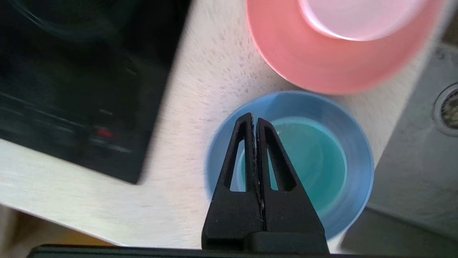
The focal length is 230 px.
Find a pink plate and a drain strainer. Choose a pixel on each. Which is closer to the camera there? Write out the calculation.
Pink plate: at (330, 65), depth ≈ 26.0 cm
Drain strainer: at (446, 104), depth ≈ 51.1 cm
Compare the depths: 26.0 < 51.1
Closer: pink plate
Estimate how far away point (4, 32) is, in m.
0.296
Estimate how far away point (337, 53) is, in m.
0.263
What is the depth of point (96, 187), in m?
0.331
